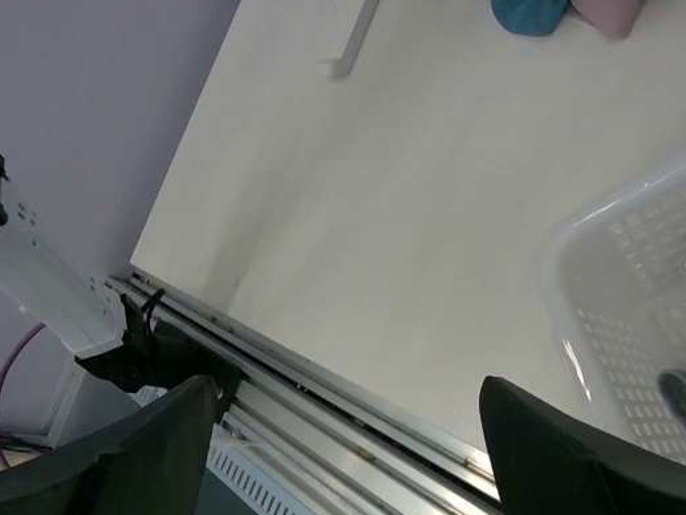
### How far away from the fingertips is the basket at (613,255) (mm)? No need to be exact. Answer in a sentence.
The distance from the fingertips to the basket at (613,255) is 246 millimetres.

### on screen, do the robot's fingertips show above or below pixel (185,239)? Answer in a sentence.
In the 2D image, the robot's fingertips are below pixel (185,239).

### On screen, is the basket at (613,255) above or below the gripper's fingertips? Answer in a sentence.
The basket at (613,255) appears above the gripper's fingertips in the picture.

